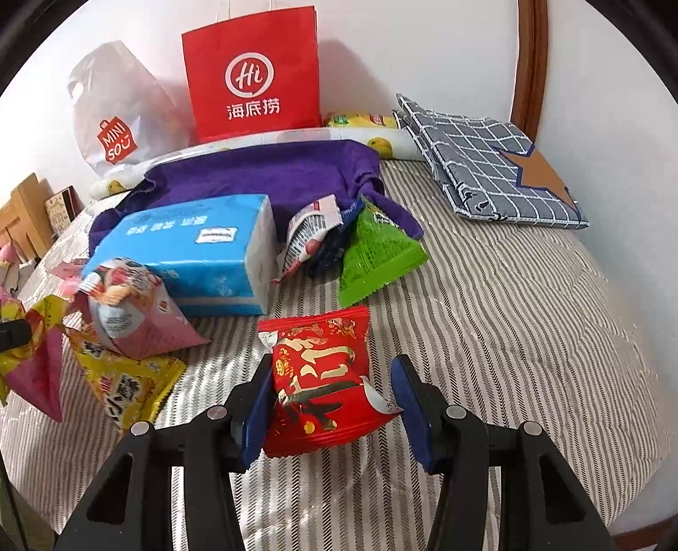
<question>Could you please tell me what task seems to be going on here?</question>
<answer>The gripper seems to be picking up or placing a small packet on a striped surface.</answer>
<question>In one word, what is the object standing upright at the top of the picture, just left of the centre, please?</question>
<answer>Bag</answer>
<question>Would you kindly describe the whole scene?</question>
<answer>A two-fingered black gripper is positioned around a shiny red packet above a striped cloth surface. Several colourful packets, a blue and white box and a purple cloth lie around it. Behind them, a red bag and a whitish plastic bag stand near a white wall, with a checked item bearing a brown star shape on the right.</answer>
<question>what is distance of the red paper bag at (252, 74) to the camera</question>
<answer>0.338 m.</answer>
